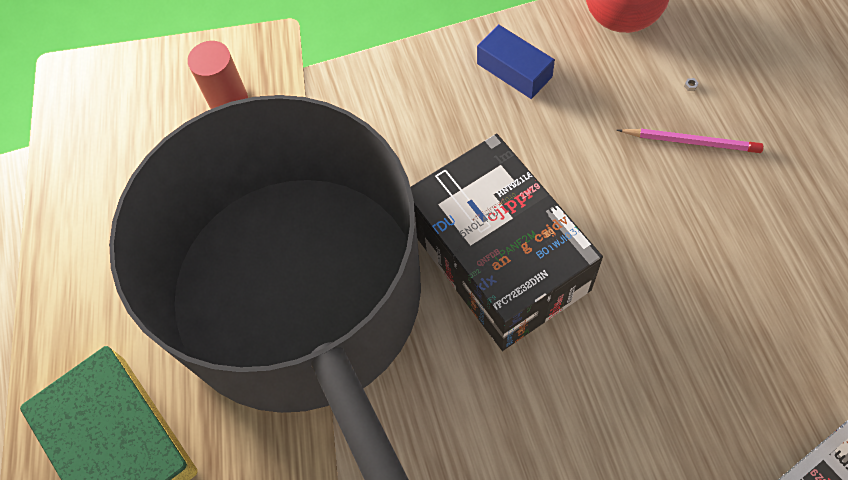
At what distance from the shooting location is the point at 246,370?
498mm

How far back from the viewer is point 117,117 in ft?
2.371

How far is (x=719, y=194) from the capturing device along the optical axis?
0.659 m

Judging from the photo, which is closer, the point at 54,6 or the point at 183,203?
the point at 183,203

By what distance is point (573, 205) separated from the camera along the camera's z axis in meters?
0.663

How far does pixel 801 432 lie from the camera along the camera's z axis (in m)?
0.578

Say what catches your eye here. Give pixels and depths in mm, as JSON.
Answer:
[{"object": "pot", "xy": [276, 259], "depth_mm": 651}, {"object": "block", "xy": [515, 61], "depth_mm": 693}]

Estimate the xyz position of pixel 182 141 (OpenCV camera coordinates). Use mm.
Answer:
(-170, -69, 584)

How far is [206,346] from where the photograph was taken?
62.4 centimetres

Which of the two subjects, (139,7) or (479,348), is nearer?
(479,348)

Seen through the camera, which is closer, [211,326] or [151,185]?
[151,185]

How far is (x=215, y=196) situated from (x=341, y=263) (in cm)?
11.3

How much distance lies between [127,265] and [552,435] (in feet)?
1.033

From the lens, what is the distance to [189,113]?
28.35 inches

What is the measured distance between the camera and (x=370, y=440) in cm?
46.5

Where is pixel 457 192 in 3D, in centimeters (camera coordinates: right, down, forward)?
(2.4, -3.4, 60.0)

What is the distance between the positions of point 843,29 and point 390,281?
0.452 meters

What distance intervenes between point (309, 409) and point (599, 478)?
21.0 cm
